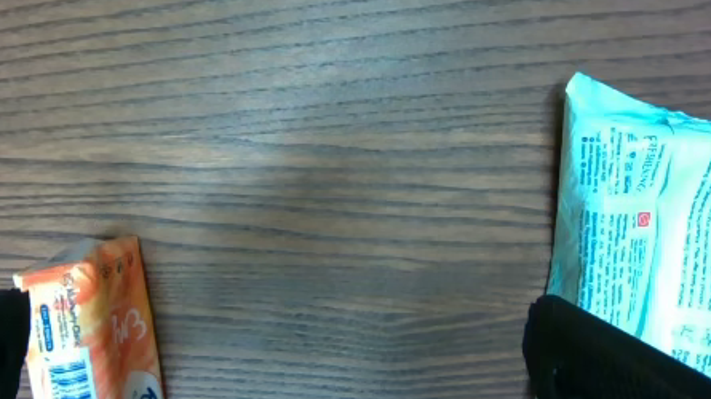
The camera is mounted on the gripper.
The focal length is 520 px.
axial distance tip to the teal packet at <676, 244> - 7.4cm
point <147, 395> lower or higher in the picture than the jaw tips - lower
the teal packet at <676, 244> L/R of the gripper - right
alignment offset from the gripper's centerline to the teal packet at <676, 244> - right by 13.6cm, then down by 3.8cm
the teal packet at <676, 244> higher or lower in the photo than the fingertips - higher
